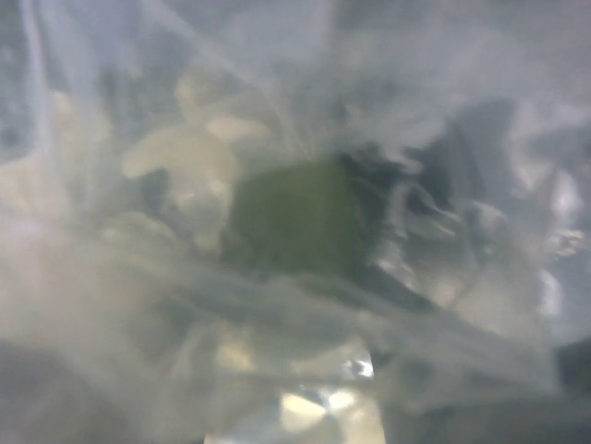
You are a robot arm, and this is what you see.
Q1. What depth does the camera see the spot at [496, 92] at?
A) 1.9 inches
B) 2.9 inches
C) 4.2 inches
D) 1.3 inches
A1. C) 4.2 inches

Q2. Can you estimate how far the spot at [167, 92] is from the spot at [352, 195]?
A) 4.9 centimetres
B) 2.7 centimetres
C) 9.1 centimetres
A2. C) 9.1 centimetres

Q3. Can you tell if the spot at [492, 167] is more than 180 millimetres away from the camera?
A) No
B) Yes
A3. A) No

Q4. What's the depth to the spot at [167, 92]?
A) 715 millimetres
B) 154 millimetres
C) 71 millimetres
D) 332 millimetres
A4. B) 154 millimetres

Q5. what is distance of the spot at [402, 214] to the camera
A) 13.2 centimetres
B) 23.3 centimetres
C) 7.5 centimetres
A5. A) 13.2 centimetres

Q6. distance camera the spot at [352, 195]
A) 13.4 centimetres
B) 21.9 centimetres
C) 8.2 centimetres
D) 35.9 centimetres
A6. A) 13.4 centimetres

